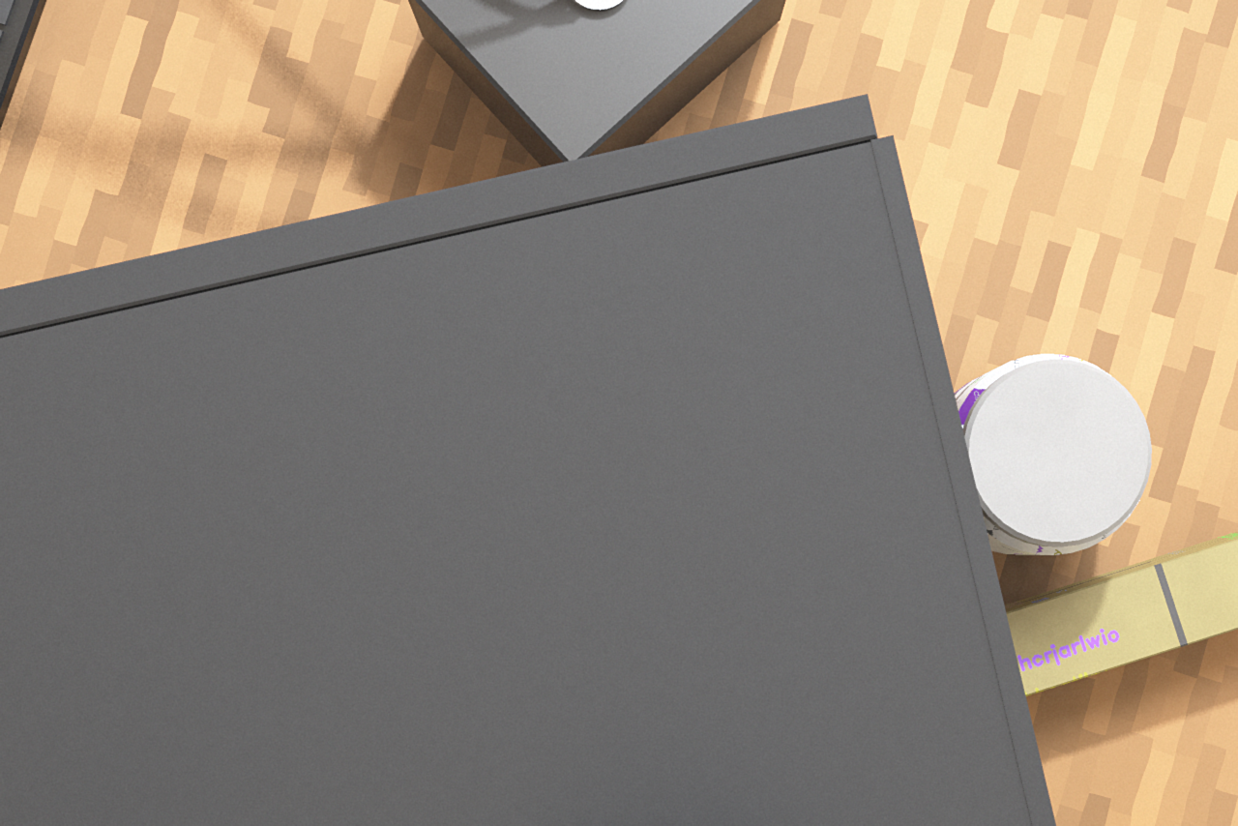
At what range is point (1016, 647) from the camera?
0.996 metres

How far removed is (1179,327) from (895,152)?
383 millimetres

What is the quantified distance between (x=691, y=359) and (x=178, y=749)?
0.196m

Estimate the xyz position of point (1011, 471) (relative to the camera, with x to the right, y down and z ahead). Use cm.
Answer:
(16.0, 2.4, 93.9)

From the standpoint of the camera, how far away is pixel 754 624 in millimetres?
701

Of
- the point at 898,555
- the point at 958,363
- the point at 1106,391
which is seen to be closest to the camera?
the point at 898,555

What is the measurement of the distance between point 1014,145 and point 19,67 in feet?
1.495

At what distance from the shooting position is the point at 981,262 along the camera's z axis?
1.051 m

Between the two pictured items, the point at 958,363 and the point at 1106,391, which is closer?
the point at 1106,391

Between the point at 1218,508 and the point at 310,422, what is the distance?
1.643 feet

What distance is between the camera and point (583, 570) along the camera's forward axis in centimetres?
70.2

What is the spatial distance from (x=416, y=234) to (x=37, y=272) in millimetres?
400

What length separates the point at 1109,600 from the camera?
3.270ft

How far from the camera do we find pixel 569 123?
95.7cm

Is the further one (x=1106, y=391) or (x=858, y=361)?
(x=1106, y=391)

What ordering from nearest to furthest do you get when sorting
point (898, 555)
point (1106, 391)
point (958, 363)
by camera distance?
point (898, 555) < point (1106, 391) < point (958, 363)

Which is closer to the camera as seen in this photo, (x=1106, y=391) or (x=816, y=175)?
(x=816, y=175)

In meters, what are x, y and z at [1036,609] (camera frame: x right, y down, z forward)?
(0.181, 0.085, 0.997)

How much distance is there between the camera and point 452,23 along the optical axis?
960mm

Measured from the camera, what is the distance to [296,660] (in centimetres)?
70.1

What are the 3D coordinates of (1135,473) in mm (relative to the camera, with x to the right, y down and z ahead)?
(211, 25, 939)

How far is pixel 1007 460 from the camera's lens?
0.939m

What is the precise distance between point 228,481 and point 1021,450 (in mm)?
369
